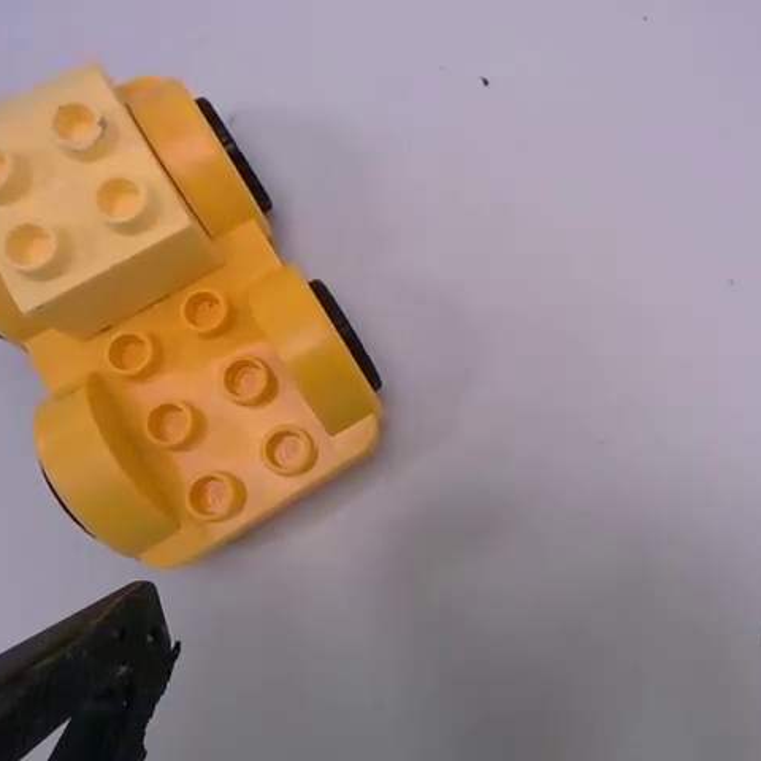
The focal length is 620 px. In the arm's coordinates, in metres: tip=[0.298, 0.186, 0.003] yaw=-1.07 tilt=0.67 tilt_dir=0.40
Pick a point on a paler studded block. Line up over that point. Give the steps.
Paler studded block: at (75, 191)
Where the gripper would land: (457, 588)
Gap right in the image: about -0.068 m
Gap up in the image: about 0.070 m
Image right, in the arm's axes = (cos(yaw), sin(yaw)) = (cos(-1.07), sin(-1.07)) = (0.480, -0.877)
Image up, in the arm's axes = (-sin(yaw), cos(yaw)) = (0.877, 0.480)
Move = gap right * image right + gap up * image up = -0.068 * (0.480, -0.877) + 0.070 * (0.877, 0.480) = (0.029, 0.093) m
Goal = tip + move = (0.298, 0.186) + (0.029, 0.093) = (0.327, 0.279) m
Distance to move = sqrt(0.029^2 + 0.093^2) = 0.097 m
Lined up already (within 0.02 m)? 0.097 >= 0.02, so no
